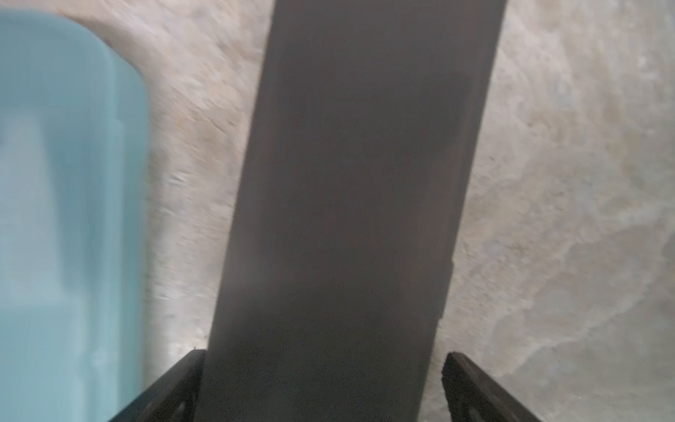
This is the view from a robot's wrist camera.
**Roughly how far is the surface at (x=37, y=148) from the surface at (x=66, y=186) in the actual scene? Reply in plain English.**
The direct distance between the surface at (x=37, y=148) and the surface at (x=66, y=186) works out to 0.7 inches.

**How distant is the surface at (x=487, y=142) from the surface at (x=202, y=377)? Reply in plain English.**
The direct distance between the surface at (x=202, y=377) and the surface at (x=487, y=142) works out to 5.5 inches.

**How far is the surface at (x=58, y=227) located from the surface at (x=109, y=105)? Reply in plain English.**
As the crow flies, the surface at (x=58, y=227) to the surface at (x=109, y=105) is 1.8 inches.

**I'd like the distance from the camera to the surface at (x=66, y=186). Reply in plain English.**
The surface at (x=66, y=186) sits 3.4 inches from the camera.

**Taking 7 inches as the threshold, is the surface at (x=37, y=148) beyond it from the camera?**
No.

**I want to know how far the surface at (x=202, y=377) is from the camera. Reply in plain English.**
The depth of the surface at (x=202, y=377) is 3.3 inches.

**Is the surface at (x=487, y=142) or is the surface at (x=109, y=105) the farther one from the camera? Reply in plain English.**
Of the surface at (x=487, y=142) and the surface at (x=109, y=105), the one sitting further away is the surface at (x=487, y=142).

